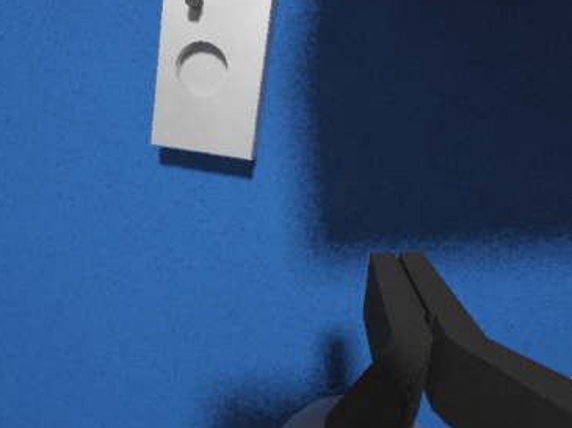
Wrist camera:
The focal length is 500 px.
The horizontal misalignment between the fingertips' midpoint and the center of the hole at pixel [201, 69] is 2.9 inches.
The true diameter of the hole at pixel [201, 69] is 0.7 inches.
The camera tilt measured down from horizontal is 75 deg.
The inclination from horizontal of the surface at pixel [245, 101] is 0 deg.
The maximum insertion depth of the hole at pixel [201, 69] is 0.2 inches.
